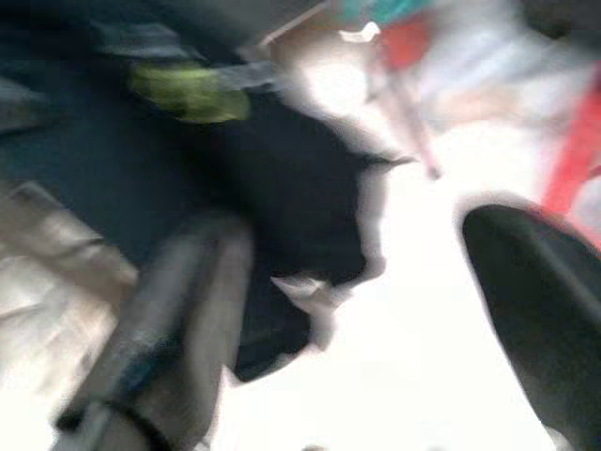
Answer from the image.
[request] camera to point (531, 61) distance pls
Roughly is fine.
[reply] 94 cm
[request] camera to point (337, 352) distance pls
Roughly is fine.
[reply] 82 cm
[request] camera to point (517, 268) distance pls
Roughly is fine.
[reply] 7 cm
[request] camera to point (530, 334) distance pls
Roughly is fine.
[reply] 7 cm
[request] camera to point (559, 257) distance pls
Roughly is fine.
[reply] 7 cm
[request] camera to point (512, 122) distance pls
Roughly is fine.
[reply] 86 cm
